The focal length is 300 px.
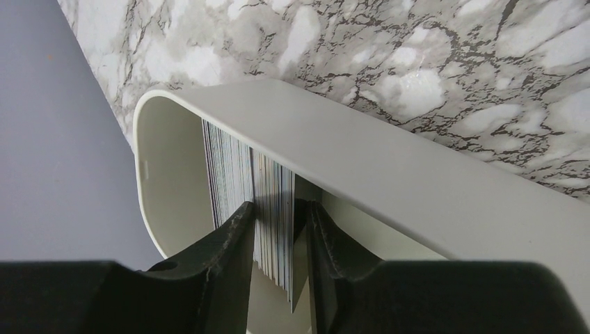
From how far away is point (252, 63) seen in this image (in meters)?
0.193

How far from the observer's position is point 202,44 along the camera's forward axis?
212 mm

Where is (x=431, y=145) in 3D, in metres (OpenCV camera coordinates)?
(0.061, -0.012, 0.139)

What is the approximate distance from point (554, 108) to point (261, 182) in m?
0.121

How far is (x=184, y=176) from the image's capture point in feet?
0.576

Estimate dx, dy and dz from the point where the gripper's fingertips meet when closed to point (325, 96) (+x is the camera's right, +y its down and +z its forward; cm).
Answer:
(2.3, -6.1, 2.1)

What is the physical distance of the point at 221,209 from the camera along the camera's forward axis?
16.7cm

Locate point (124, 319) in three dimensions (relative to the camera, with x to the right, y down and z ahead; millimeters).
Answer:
(-21, 18, 36)

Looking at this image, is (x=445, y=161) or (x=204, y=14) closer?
(x=445, y=161)

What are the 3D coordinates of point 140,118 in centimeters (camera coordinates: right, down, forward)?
(-7.6, -2.5, 14.5)

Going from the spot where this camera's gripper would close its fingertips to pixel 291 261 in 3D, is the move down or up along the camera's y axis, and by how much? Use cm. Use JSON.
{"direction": "down", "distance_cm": 2.6}

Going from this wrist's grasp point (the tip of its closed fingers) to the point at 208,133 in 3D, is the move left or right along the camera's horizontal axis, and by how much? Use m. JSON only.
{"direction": "left", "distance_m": 0.037}

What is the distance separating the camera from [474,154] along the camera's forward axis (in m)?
0.136

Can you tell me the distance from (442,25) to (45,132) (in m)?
0.383

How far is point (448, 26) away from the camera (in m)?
0.126

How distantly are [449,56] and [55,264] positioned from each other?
14.6 cm

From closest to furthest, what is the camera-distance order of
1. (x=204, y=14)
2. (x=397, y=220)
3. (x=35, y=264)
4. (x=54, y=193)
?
(x=35, y=264) → (x=397, y=220) → (x=204, y=14) → (x=54, y=193)

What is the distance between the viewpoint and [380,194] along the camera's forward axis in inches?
3.71

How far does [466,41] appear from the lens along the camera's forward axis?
124 mm

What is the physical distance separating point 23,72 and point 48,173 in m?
0.114

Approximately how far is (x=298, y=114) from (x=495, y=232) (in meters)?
0.088

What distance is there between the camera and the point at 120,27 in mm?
264

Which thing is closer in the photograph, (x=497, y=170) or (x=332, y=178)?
(x=332, y=178)

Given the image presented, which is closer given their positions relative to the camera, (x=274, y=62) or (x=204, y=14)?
(x=274, y=62)

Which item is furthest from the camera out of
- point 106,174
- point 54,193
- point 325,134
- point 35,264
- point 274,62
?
point 106,174

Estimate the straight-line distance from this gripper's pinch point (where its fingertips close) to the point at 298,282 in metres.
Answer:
0.042

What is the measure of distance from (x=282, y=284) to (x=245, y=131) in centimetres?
8.9
